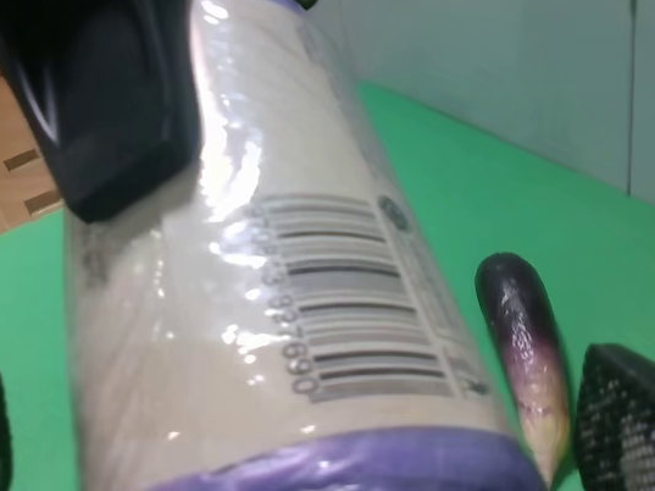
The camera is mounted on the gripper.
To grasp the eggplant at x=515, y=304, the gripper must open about 3.4 cm.
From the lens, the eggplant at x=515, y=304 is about 47.4 cm away.
